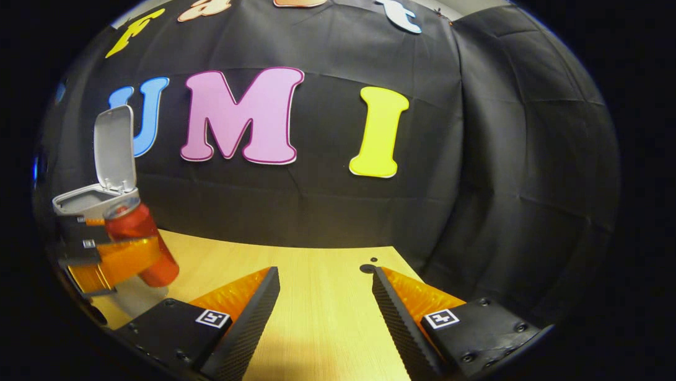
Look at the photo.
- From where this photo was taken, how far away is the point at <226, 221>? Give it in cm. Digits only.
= 54.9
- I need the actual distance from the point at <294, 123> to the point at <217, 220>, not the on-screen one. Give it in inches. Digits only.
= 16.3
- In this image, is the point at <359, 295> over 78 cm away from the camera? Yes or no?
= no
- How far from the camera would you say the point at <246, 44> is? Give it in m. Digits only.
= 0.360
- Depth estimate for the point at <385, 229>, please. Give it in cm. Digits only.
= 69.1
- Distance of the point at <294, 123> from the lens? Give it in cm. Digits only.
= 46.8
